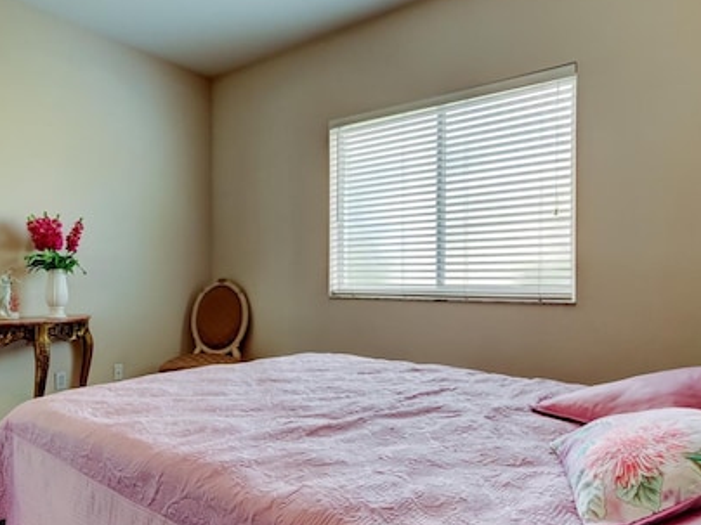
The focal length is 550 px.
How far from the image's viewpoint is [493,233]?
297 cm

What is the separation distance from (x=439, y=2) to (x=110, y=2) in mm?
1863

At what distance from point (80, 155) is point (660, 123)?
308 cm

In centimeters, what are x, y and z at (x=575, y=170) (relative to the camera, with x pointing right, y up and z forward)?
(103, 43, 275)

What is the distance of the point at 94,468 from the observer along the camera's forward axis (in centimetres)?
112

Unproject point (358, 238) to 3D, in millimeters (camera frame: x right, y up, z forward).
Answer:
(34, 151, 3447)

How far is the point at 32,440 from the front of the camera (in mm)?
1301

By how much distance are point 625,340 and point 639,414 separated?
167 cm

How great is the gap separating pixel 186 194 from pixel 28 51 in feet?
4.60

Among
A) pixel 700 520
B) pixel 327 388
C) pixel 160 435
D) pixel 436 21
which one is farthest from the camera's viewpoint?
pixel 436 21

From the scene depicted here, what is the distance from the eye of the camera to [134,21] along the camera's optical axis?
3.23 m

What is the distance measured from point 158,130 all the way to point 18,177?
1104 millimetres

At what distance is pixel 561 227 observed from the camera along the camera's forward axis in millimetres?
2792

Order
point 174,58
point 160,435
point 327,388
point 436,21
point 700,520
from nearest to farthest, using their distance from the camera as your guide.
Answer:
point 700,520 → point 160,435 → point 327,388 → point 436,21 → point 174,58

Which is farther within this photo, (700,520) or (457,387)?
(457,387)

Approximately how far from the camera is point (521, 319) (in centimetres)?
287

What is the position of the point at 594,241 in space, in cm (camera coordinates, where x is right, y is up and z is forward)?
(109, 10, 269)

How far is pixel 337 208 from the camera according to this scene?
353 cm

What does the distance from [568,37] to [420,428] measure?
86.3 inches

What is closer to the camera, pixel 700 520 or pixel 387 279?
pixel 700 520

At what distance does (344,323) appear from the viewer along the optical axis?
347cm

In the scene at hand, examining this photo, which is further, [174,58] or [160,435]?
[174,58]

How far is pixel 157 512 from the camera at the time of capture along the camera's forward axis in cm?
98
